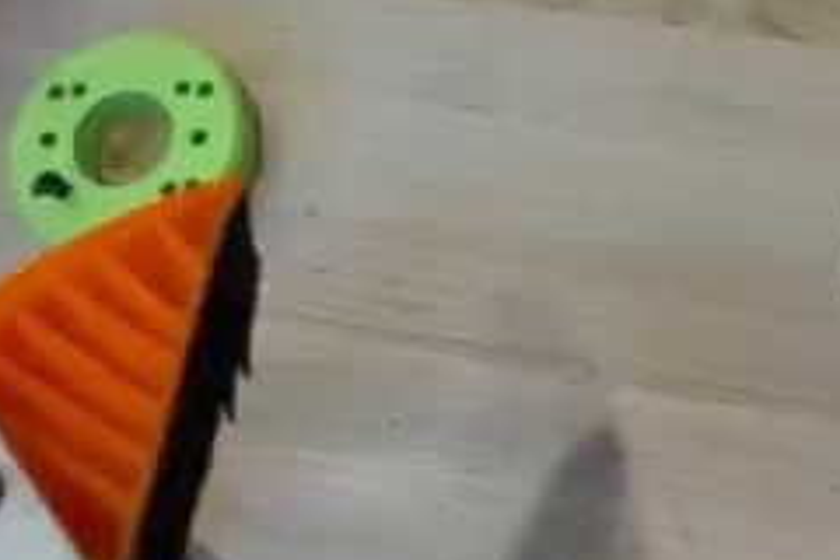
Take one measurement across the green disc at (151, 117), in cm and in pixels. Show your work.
Physical size ≈ 9.0 cm
Edges: (9, 166), (241, 87)
Size in the image = sqrt((241 - 9)^2 + (166 - 87)^2) = 245 px
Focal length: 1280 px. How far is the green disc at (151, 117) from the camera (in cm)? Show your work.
Depth = focal length * physical size / size in the image = 1280 * 9.0 / 245 = 47.0 cm
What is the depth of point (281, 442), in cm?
44.1
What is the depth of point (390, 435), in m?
0.438
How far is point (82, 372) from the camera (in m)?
0.142
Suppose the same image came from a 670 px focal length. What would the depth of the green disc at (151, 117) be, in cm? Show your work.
Depth = focal length * physical size / size in the image = 670 * 9.0 / 245 = 24.6 cm
